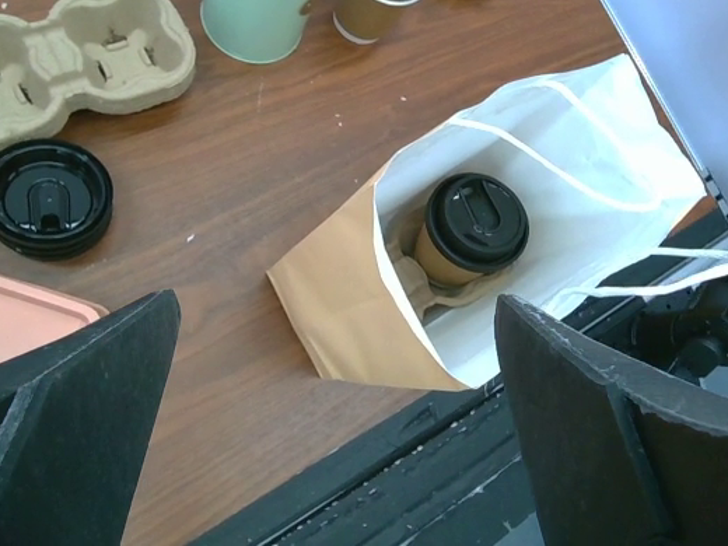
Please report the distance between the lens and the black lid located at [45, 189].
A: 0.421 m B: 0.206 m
A
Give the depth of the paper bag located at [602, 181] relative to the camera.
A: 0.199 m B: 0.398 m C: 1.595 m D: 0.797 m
B
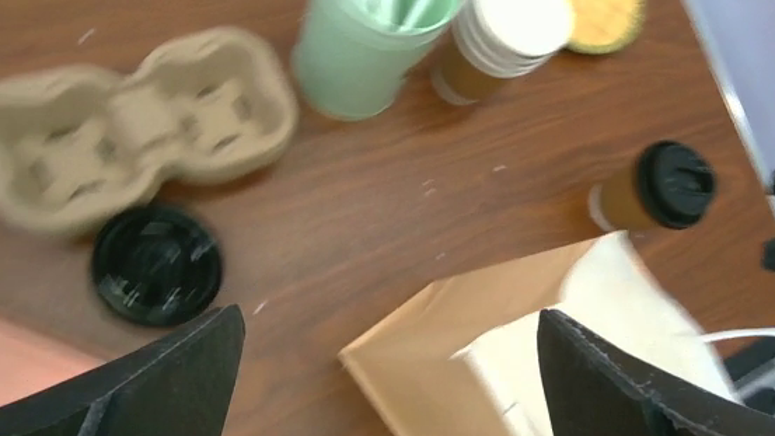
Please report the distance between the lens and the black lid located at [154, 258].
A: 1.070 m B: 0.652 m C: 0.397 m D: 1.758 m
C
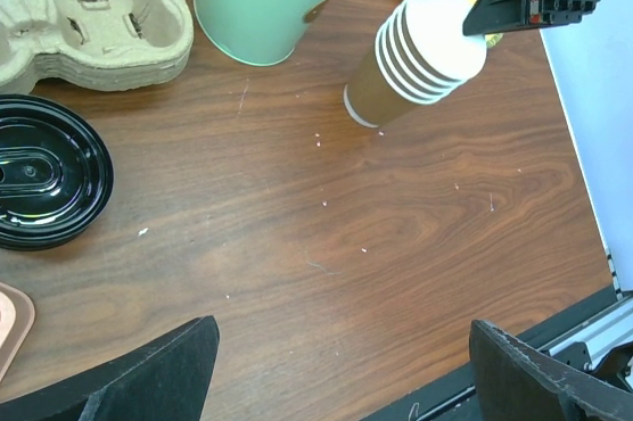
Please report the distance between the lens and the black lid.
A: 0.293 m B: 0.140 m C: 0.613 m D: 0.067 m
A
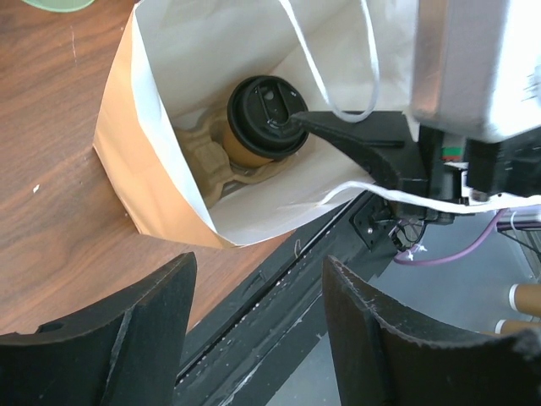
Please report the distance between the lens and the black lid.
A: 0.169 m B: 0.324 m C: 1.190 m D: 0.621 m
B
